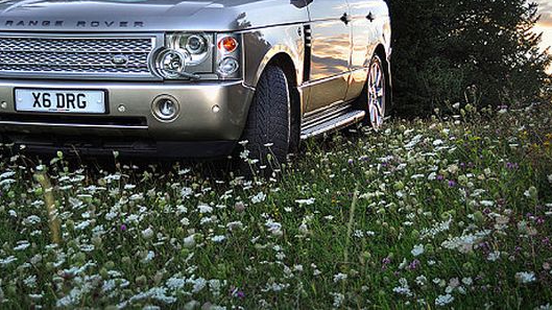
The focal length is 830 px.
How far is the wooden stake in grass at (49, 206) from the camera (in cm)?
412.1
